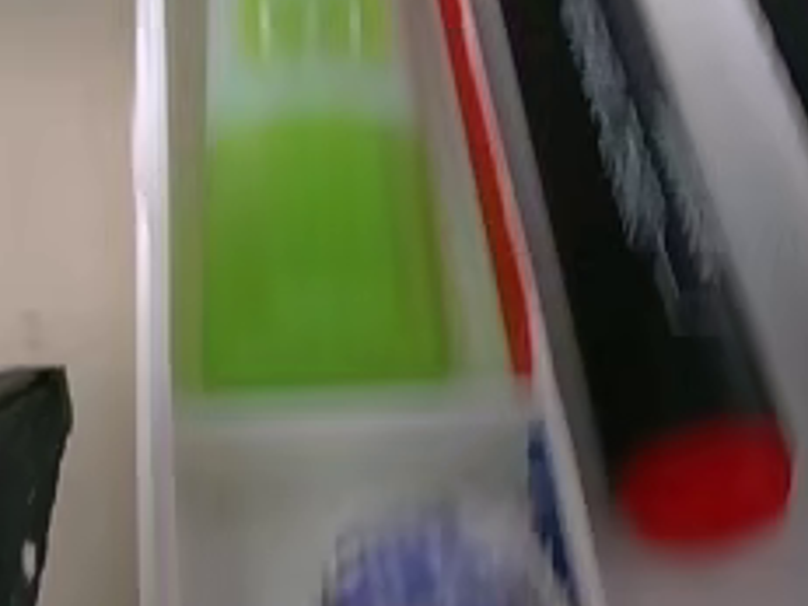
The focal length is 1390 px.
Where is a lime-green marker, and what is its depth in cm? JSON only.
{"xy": [320, 257], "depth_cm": 15.0}
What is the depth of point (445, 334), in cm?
14.8
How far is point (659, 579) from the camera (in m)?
0.14
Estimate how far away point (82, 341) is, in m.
0.16
